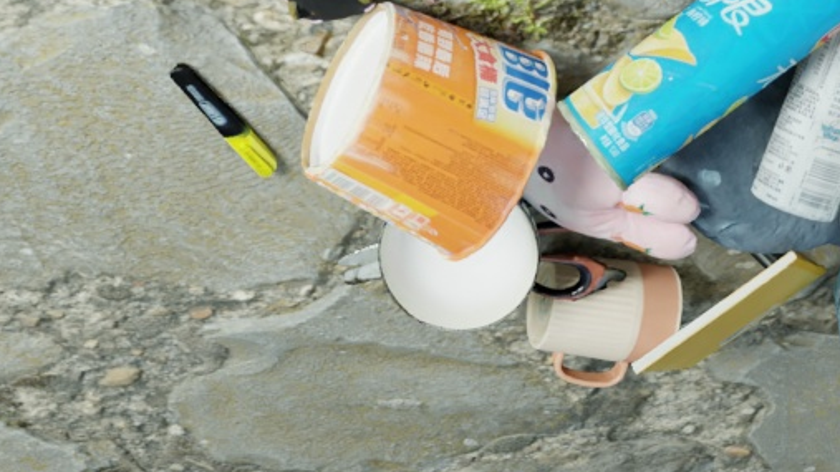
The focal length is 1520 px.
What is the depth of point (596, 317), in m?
1.191
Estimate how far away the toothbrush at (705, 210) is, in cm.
117.7
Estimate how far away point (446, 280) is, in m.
1.081
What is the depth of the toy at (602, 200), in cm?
105.4
